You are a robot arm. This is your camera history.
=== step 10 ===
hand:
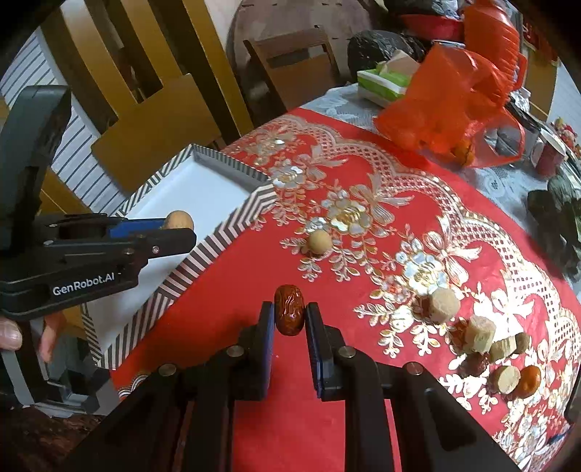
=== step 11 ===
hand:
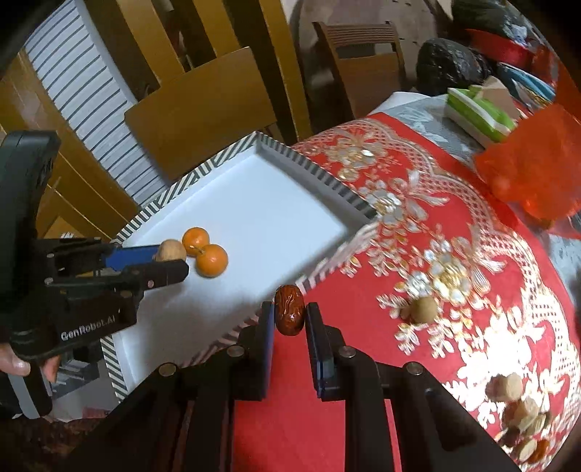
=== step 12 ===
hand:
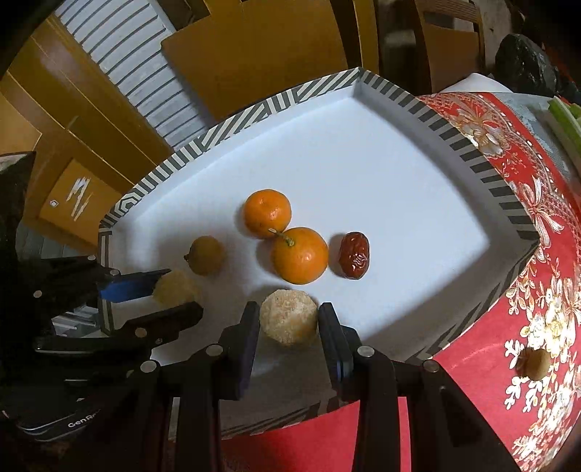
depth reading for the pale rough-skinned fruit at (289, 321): 4 inches
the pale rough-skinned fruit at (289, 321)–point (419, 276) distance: 3 inches
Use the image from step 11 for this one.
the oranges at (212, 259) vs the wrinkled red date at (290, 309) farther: The oranges
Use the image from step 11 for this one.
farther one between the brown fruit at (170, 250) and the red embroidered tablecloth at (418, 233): The red embroidered tablecloth
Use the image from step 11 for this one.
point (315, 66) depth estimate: 23 inches
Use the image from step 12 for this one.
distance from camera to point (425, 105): 5 inches
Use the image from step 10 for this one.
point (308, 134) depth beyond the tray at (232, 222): 4 inches
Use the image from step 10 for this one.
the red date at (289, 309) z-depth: 5 inches
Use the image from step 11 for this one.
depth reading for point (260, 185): 11 inches
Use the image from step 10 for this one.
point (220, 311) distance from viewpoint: 9 inches
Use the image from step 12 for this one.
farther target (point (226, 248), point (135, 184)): Point (135, 184)
